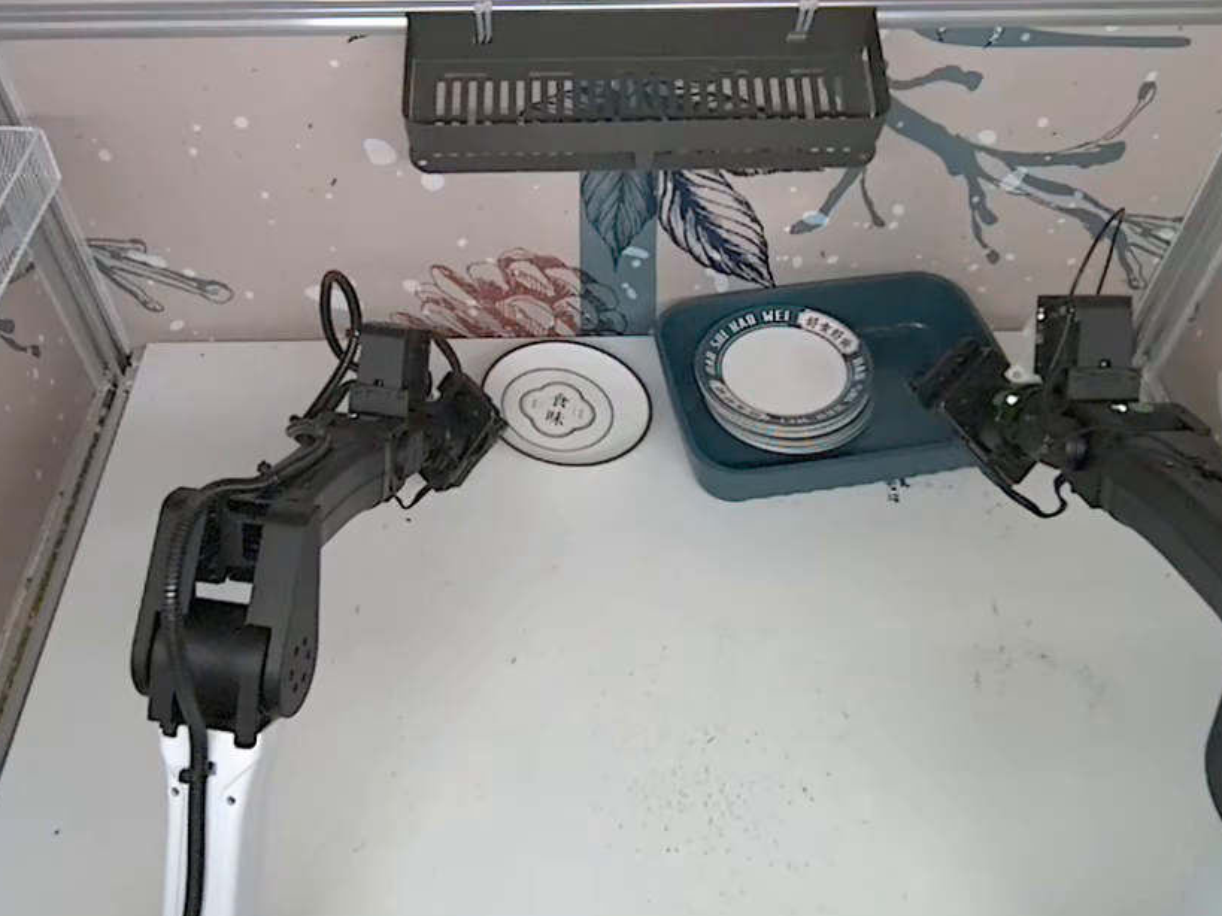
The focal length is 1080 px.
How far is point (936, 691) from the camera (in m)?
0.957
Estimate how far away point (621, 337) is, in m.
1.250
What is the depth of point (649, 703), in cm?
95.9
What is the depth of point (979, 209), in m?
1.144
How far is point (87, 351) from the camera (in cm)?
122.5
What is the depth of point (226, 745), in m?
0.623
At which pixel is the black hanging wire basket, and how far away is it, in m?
(573, 91), 1.075 m
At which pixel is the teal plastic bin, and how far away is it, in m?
(725, 464), 1.076 m
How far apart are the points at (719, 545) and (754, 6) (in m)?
0.503
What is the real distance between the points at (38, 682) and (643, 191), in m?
0.746
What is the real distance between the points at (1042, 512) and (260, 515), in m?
0.564
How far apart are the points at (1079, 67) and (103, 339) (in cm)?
105.5
